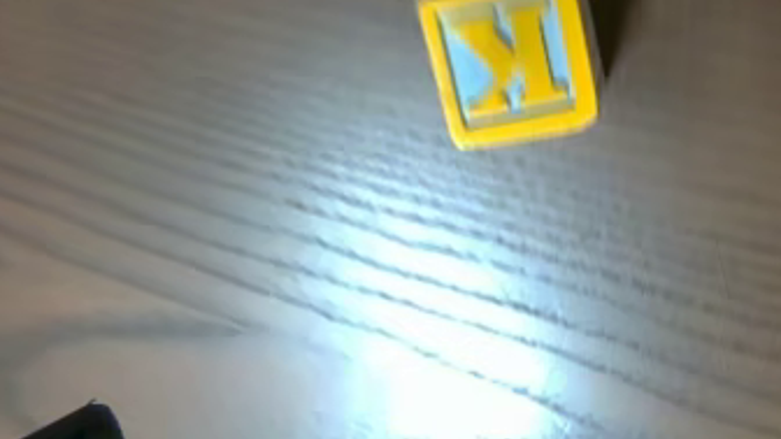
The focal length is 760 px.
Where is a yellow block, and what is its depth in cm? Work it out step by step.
Location: (505, 26)
Opposite edges: (436, 71), (588, 39)
Size in the image = √((588 - 436)² + (71 - 39)²) = 155 px
True size ≈ 3.0 cm
Distance from the camera = focal length × true size / size in the image = 760 × 3.0 / 155 = 14.7 cm
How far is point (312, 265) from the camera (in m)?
0.199
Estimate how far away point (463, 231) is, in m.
0.188
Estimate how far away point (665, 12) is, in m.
0.164
